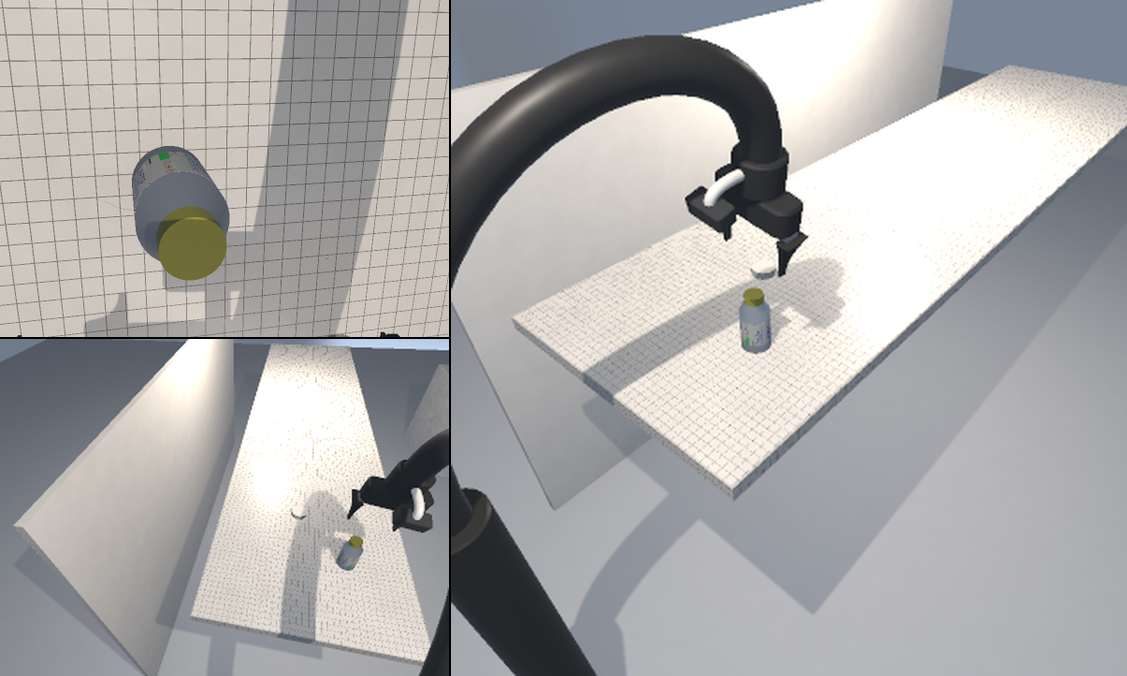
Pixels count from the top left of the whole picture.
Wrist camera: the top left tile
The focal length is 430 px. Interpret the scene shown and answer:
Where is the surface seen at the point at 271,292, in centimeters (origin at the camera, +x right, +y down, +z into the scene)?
(3.4, 9.1, 31.8)

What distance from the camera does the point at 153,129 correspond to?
0.870 feet

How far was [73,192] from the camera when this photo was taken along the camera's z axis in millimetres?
264

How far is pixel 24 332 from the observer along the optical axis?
28.2 cm

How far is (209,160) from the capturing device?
0.915 feet

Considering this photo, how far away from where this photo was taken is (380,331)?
1.153ft

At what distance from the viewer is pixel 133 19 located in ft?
0.804

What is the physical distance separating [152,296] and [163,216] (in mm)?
124

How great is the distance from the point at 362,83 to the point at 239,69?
0.278 ft

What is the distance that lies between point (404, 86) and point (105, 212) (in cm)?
21.6

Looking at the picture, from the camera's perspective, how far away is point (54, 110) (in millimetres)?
249

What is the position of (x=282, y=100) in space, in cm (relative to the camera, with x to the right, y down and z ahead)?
(3.7, -4.4, 27.9)

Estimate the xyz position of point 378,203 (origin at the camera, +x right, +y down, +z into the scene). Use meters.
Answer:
(0.111, 0.025, 0.318)

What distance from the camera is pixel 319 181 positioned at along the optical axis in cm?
30.2

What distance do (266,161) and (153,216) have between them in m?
0.112

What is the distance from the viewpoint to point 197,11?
0.252 meters
